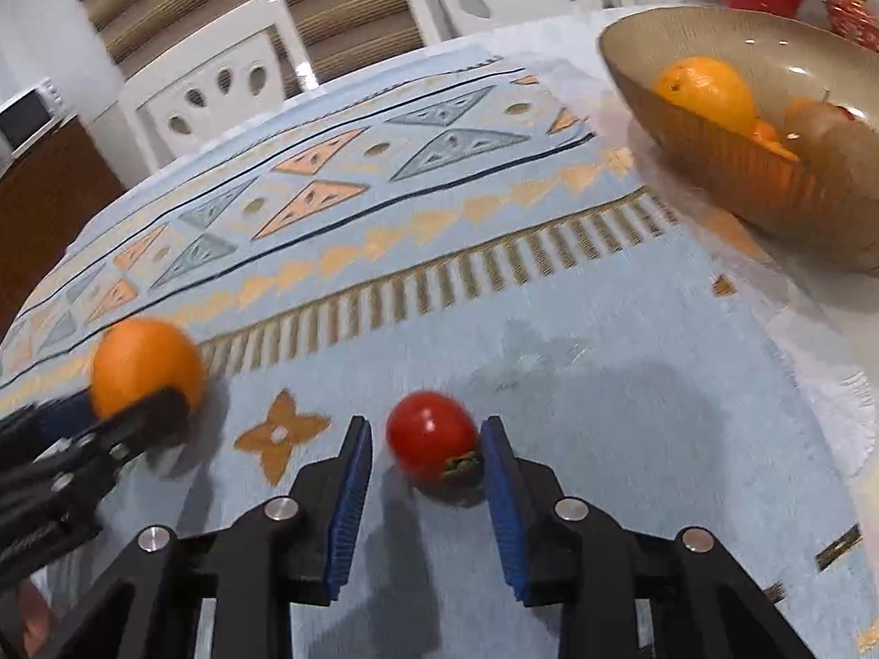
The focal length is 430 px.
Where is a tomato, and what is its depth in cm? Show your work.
Location: (430, 434)
Opposite edges: (417, 392), (447, 479)
Size in pixels = √((447 − 417)² + (479 − 392)²) = 92 px
True size ≈ 2.7 cm
Distance from the camera = focal length × true size ÷ size in pixels = 430 × 2.7 ÷ 92 = 12.6 cm
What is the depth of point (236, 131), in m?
0.508
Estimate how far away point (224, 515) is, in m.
0.141
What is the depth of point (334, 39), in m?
1.439
